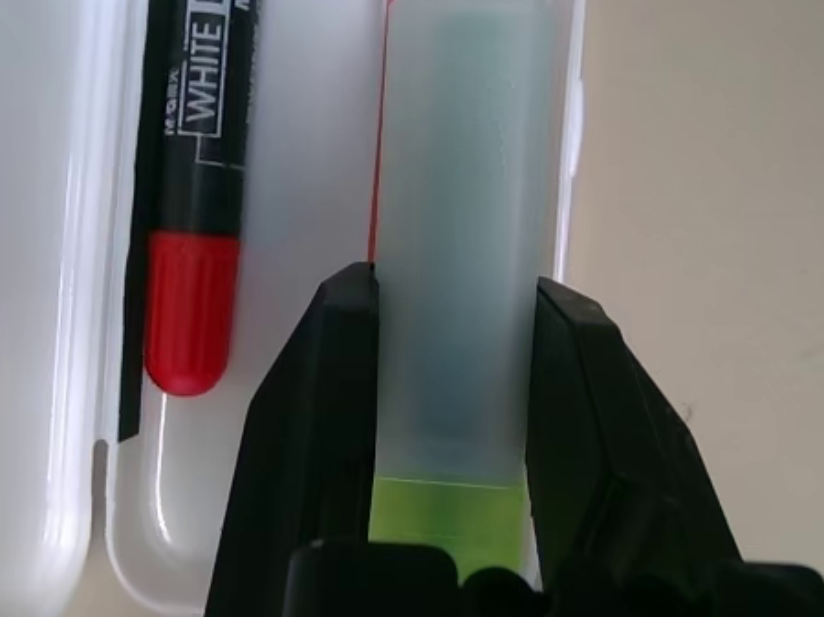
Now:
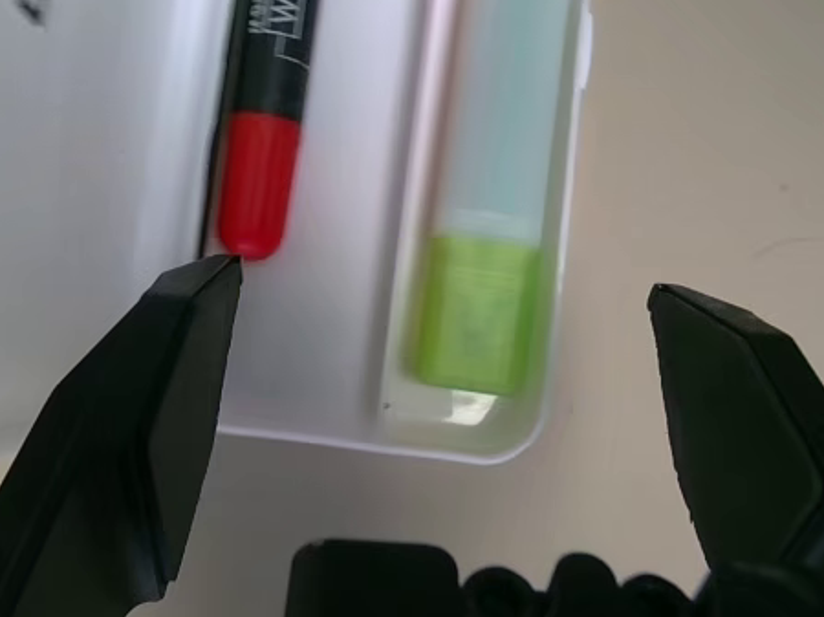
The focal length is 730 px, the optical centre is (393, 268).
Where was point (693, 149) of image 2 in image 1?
[712, 233]
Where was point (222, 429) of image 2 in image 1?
[169, 580]
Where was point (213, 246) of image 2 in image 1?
[143, 381]
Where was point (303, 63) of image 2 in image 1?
[232, 164]
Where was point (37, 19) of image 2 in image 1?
out of view
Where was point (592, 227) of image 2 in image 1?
hidden
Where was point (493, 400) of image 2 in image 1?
hidden
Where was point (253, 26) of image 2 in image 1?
[168, 127]
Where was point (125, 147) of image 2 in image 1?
[14, 301]
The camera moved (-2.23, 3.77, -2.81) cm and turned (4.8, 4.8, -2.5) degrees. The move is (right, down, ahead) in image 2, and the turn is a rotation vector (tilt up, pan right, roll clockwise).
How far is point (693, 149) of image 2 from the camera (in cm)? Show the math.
In image 1: (712, 233)
Lens distortion: small
With the camera's turn undone = (712, 233) rotated by (-4.8, -4.8, 2.5) degrees = (642, 307)
Shift in y = 307 - 149 = 158 px
Pixels from centre = 307 - 268 = 39 px
Depth = (focal length × move down - pixels from centre × move ahead) / shift = (730 × 3.77 - 39 × (-2.81)) / 158 = (2752.1 - (-109.59)) / 158 = 2861.69 / 158 = 18.1 cm
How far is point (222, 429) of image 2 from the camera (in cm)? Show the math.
In image 1: (169, 580)
Lens distortion: small
With the camera's turn undone = (169, 580) rotated by (-4.8, -4.8, 2.5) degrees = (73, 654)
Shift in y = 654 - 429 = 225 px
Pixels from centre = 654 - 268 = 386 px
Depth = (focal length × move down - pixels from centre × move ahead) / shift = (730 × 3.77 - 386 × (-2.81)) / 225 = (2752.1 - (-1084.66)) / 225 = 3836.76 / 225 = 17.1 cm
